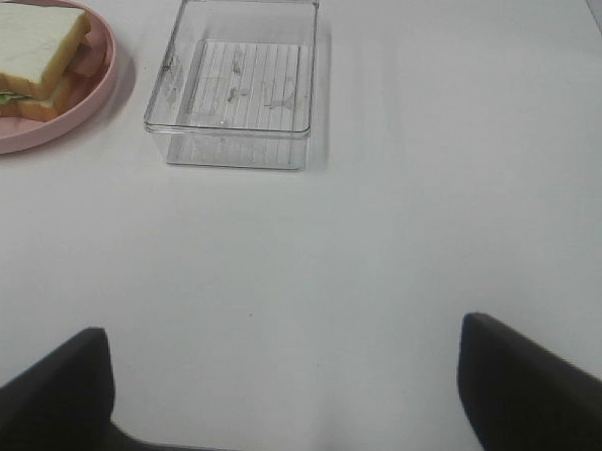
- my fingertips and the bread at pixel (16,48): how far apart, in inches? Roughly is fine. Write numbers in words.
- seventeen inches
